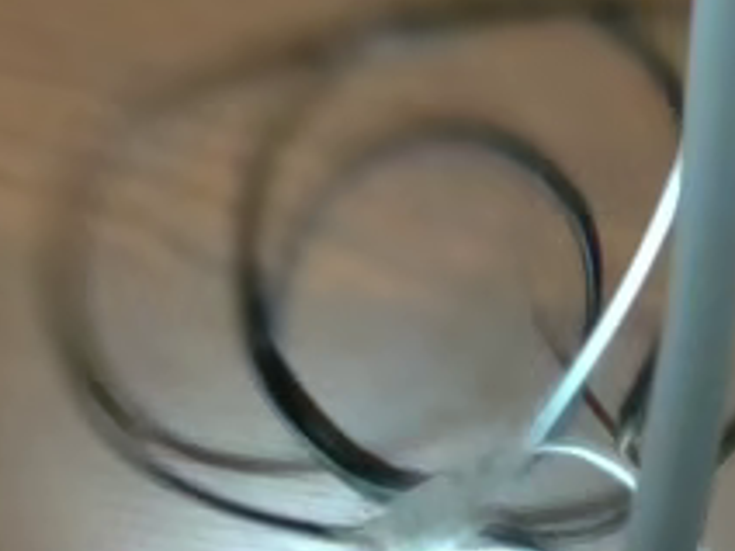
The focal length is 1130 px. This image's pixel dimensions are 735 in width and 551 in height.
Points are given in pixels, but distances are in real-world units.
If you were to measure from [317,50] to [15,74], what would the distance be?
0.102 metres

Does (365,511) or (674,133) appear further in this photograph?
(365,511)

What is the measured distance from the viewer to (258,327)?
38.0cm

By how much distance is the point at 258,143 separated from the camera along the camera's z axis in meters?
0.376

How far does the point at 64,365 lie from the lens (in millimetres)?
394

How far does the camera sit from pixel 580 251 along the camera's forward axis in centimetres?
35.7

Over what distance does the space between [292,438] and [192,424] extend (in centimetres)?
3.4

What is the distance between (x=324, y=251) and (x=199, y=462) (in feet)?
0.272

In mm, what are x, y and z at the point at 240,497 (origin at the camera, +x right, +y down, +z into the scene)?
(-41, 74, 384)

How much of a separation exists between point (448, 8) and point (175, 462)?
0.175 metres

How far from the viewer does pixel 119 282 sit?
15.28 inches

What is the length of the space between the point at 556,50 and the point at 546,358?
0.099 meters

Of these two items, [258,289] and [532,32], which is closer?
[532,32]

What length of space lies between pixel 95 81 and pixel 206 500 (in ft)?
0.472

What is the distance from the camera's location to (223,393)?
38.3 centimetres

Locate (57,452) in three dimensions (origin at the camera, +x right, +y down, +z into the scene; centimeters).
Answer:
(-10.3, 6.0, 39.6)

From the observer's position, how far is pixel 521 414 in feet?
1.193

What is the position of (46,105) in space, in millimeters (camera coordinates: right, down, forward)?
(-104, -56, 390)

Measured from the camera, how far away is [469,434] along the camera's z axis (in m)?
0.367

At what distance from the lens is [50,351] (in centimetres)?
39.5
